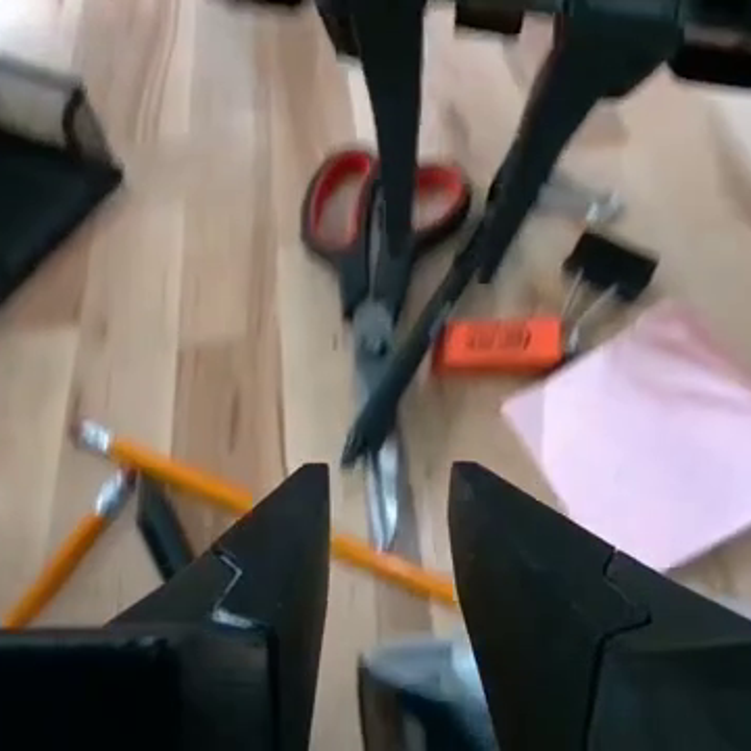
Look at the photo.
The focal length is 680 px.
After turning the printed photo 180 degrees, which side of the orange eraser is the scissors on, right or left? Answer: right
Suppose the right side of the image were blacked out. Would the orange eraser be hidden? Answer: yes
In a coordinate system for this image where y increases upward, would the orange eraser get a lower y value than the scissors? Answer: yes
